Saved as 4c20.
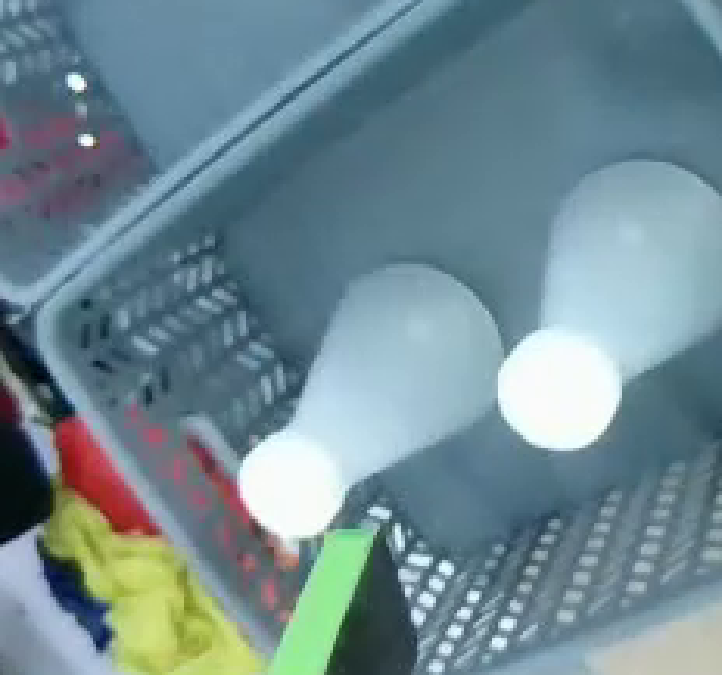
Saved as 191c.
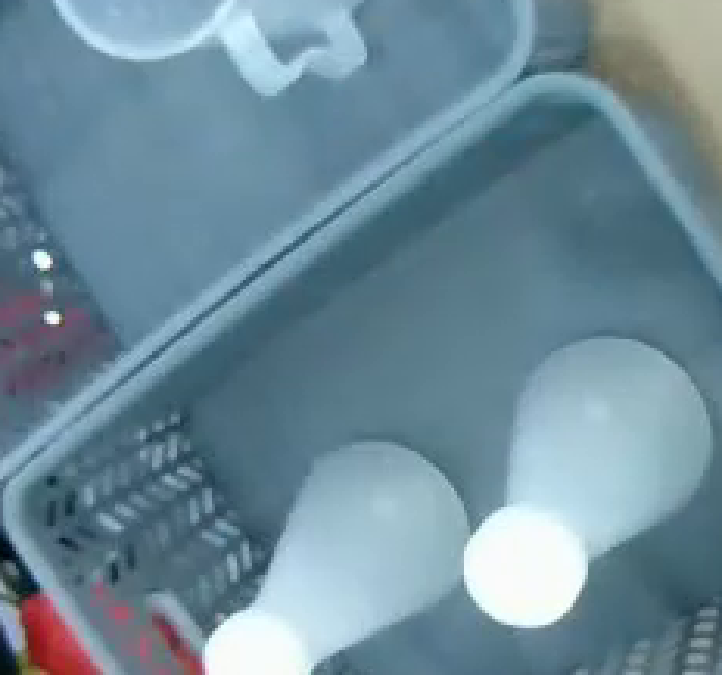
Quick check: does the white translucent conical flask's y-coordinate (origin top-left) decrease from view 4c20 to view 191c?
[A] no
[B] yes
A
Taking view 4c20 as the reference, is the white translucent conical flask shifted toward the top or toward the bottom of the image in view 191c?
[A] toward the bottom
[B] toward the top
A
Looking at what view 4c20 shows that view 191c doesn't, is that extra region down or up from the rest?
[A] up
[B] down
B
